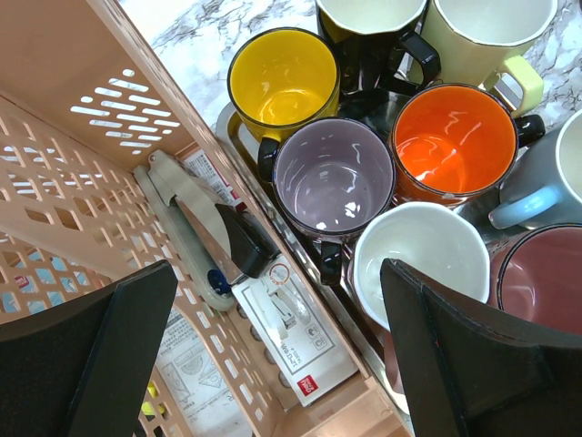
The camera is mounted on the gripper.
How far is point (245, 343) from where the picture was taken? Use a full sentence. The range from the camera to point (245, 343) is 12.5 in.
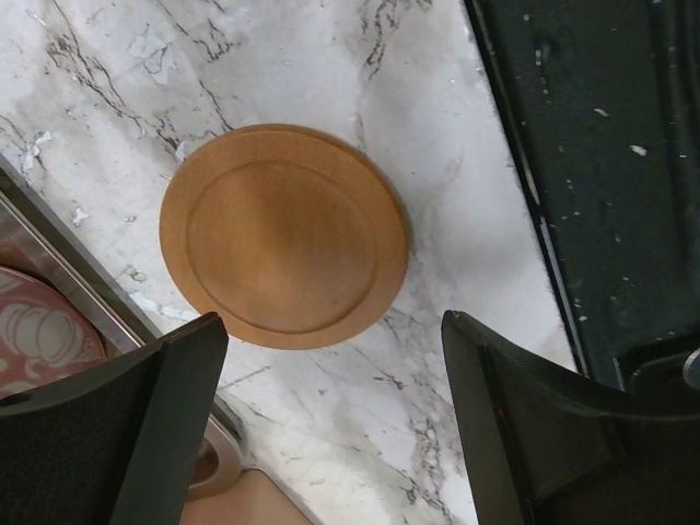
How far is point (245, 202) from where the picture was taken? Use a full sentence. The range from the camera to point (245, 202) is 5.8 in.
